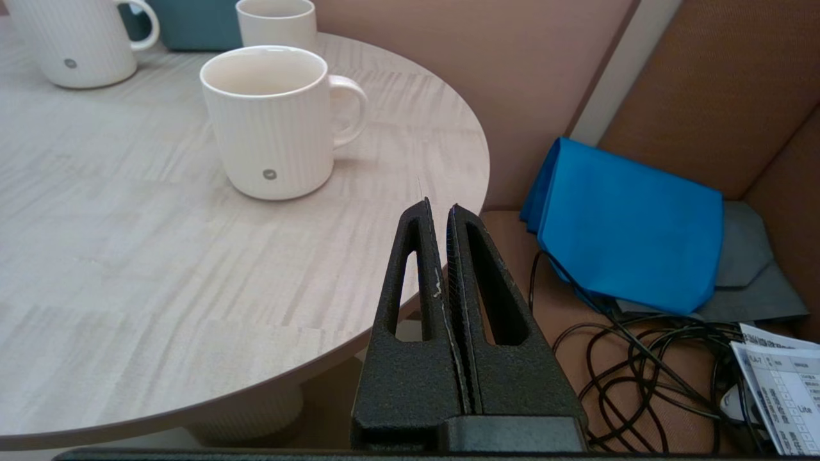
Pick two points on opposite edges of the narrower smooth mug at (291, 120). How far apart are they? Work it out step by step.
Real span ≈ 11.5 cm
Opposite edges: (271, 45), (311, 191)
Span in the image = √((311 − 271)² + (191 − 45)²) = 151 px
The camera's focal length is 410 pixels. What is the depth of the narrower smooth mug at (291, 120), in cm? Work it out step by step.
Distance from the camera = focal length × real span ÷ span in the image = 410 × 11.5 ÷ 151 = 31.2 cm
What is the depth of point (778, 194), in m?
0.623
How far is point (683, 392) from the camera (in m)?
0.527
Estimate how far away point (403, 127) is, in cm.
42.8
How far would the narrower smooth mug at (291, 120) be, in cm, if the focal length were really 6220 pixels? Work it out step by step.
Distance from the camera = focal length × real span ÷ span in the image = 6220 × 11.5 ÷ 151 = 473.7 cm
